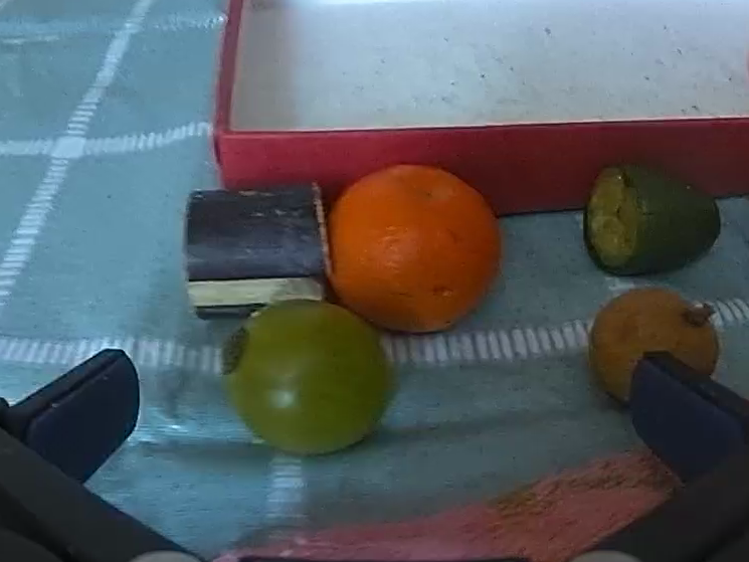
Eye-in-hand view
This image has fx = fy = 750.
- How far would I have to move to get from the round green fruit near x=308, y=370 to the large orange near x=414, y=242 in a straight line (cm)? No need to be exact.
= 4
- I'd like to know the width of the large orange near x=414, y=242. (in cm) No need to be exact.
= 4
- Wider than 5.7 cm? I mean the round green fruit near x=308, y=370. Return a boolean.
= False
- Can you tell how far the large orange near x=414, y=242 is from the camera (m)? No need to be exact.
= 0.17
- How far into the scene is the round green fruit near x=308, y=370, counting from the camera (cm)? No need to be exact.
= 14
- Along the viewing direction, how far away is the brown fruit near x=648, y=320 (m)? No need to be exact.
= 0.16
